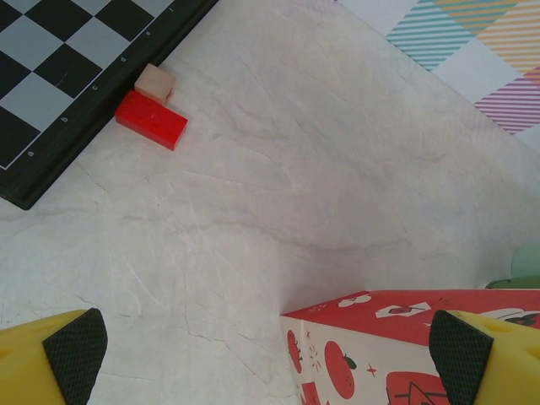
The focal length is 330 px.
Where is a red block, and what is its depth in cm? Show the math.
Pixel: (152, 120)
Edges: (121, 103), (182, 134)
Span in pixels = sqrt((182 - 121)^2 + (134 - 103)^2) = 68 px
Actual span: about 6.4 cm
Depth = focal length * actual span / span in pixels = 330 * 6.4 / 68 = 31.1 cm
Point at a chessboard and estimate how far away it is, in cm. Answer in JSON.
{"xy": [58, 76], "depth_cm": 28.8}
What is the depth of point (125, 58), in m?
0.312
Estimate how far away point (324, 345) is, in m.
0.260
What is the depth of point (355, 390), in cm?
22.6
